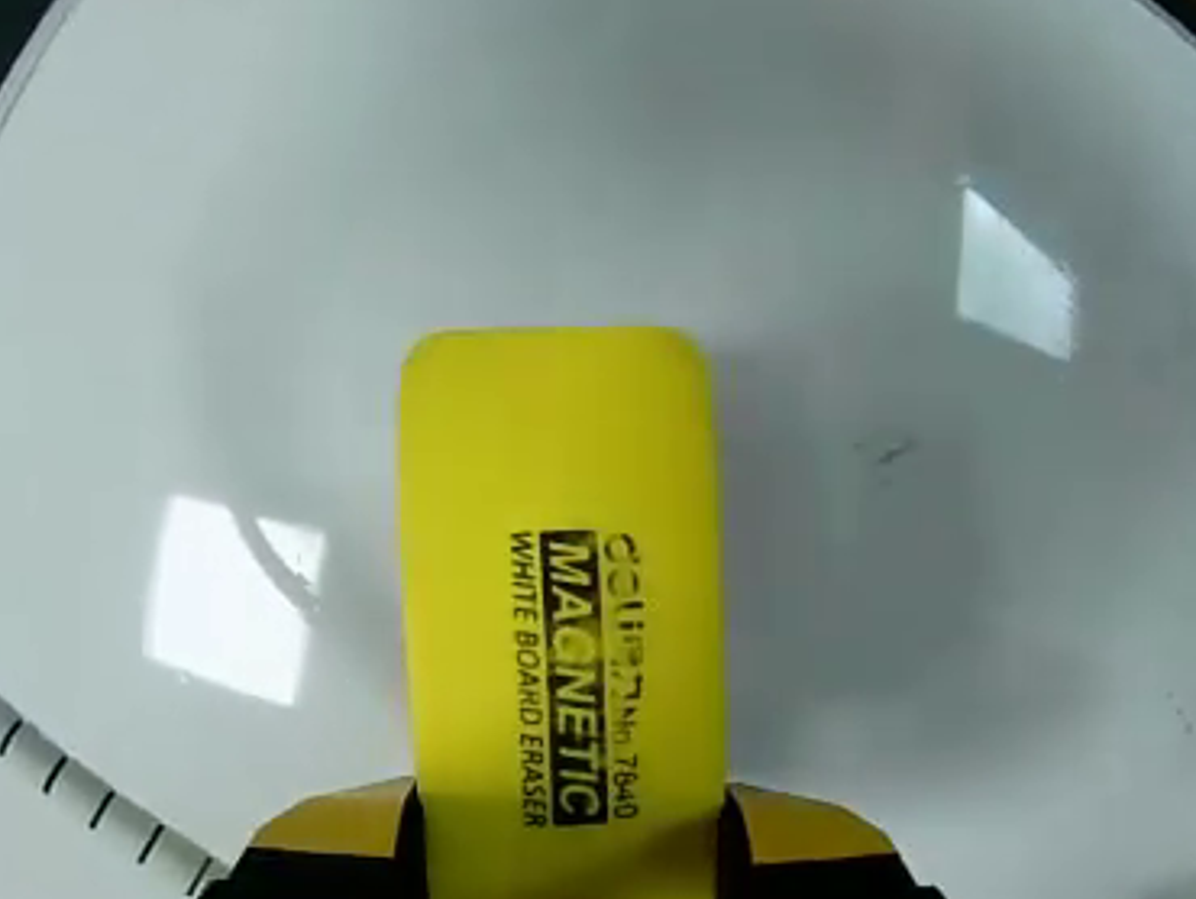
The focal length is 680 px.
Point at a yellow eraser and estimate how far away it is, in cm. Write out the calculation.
Pixel: (560, 512)
Edges: (409, 663), (723, 650)
Size in the image = √((723 - 409)² + (663 - 650)²) = 314 px
Real size ≈ 4.4 cm
Distance from the camera = focal length × real size / size in the image = 680 × 4.4 / 314 = 9.5 cm
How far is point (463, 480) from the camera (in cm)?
9.3
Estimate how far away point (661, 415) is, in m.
0.097
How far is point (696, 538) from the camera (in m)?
0.095
